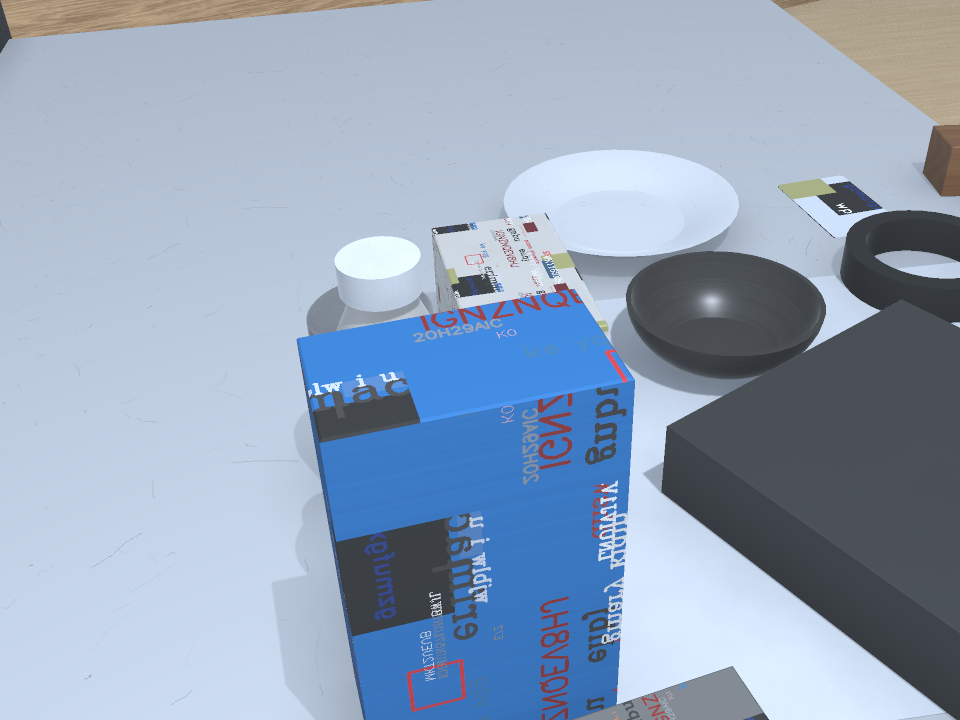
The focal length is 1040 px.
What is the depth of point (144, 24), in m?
2.556
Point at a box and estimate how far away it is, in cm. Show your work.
Position in the image: (477, 507)
Edge pixels: (332, 545), (628, 494)
Size in the image = √((628 − 332)² + (545 − 494)²) = 300 px
Actual size ≈ 9.6 cm
Depth = focal length × actual size ÷ size in the image = 1040 × 9.6 ÷ 300 = 33.3 cm
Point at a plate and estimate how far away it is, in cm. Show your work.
Position in the image: (625, 202)
Edge pixels: (504, 204), (738, 204)
Size in the image = 738 − 504 = 234 px
Actual size ≈ 16.2 cm
Depth = focal length × actual size ÷ size in the image = 1040 × 16.2 ÷ 234 = 72.0 cm
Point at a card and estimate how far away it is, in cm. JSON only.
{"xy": [832, 203], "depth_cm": 75.8}
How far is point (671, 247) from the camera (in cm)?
68.6
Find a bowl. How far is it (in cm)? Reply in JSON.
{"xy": [724, 313], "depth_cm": 63.7}
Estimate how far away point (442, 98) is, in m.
0.956
